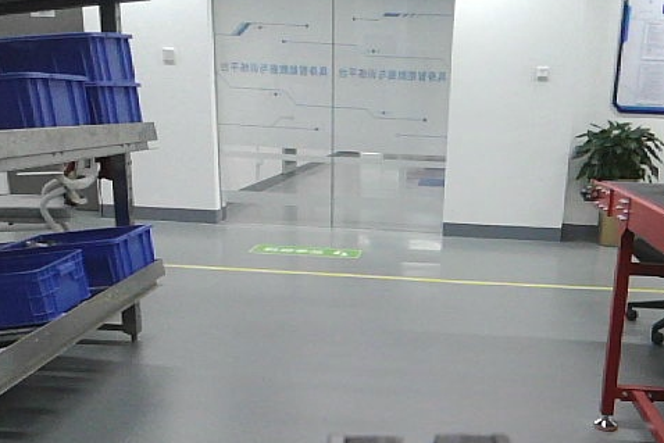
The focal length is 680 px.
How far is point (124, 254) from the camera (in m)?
2.474
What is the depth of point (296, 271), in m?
4.146
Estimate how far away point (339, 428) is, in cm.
216.1
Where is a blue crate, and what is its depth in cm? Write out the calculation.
Position in the image: (11, 99)
Endpoints: (30, 72), (32, 126)
Apparent size = sqrt((32 - 30)**2 + (126 - 72)**2) = 54 px
Actual size ~ 14.2 cm
Depth = focal length * actual size / apparent size = 680 * 14.2 / 54 = 178.8 cm
